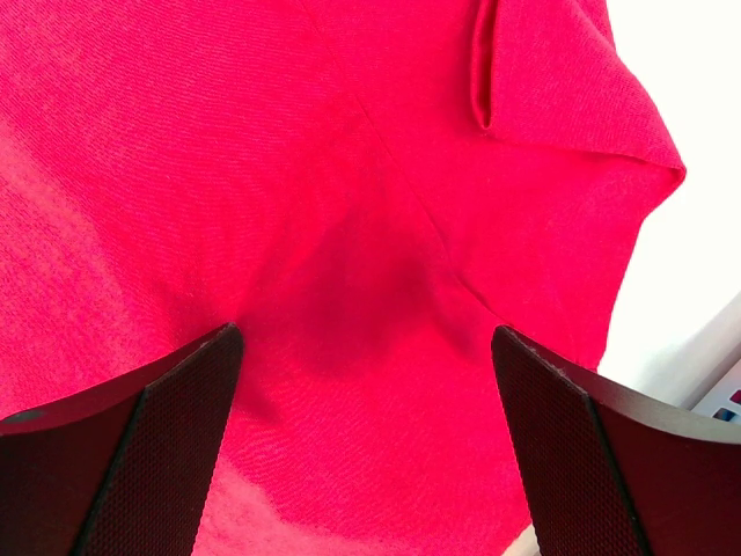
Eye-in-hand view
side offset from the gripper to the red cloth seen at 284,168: left 24 millimeters
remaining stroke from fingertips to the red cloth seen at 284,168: 31 millimeters
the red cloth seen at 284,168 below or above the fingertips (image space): above
